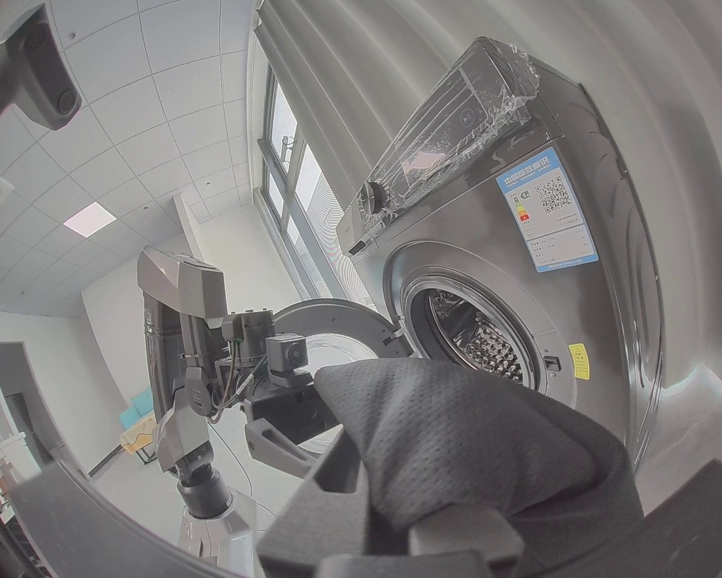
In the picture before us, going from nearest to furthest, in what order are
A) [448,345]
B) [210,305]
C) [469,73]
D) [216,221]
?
[469,73], [210,305], [448,345], [216,221]

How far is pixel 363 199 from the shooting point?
0.42 m

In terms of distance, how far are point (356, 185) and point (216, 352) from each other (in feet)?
3.47

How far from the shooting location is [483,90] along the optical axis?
0.16 m

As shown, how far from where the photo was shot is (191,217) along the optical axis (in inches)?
120.85

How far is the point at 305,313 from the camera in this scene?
0.57 metres

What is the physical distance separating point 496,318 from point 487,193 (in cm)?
17.6

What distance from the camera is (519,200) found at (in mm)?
190

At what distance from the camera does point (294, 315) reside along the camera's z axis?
0.57 meters

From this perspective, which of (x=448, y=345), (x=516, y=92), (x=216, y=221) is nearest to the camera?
(x=516, y=92)

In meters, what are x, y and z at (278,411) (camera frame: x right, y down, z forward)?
(-0.068, 0.099, 0.179)

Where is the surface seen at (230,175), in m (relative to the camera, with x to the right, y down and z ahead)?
(-1.986, -1.646, 3.105)

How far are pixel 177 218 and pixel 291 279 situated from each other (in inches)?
83.68

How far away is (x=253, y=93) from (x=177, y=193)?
1782 millimetres

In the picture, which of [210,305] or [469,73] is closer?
[469,73]

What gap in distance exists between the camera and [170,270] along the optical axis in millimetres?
260

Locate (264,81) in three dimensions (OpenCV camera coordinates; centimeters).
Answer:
(-105.3, -210.1, 185.2)

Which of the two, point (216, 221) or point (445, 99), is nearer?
point (445, 99)

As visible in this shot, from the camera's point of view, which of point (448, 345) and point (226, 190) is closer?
point (448, 345)

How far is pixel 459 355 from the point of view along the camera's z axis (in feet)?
1.87

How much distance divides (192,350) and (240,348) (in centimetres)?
7.8

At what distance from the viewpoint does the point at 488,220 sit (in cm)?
23.4

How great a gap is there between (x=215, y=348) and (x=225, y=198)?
4.16 meters
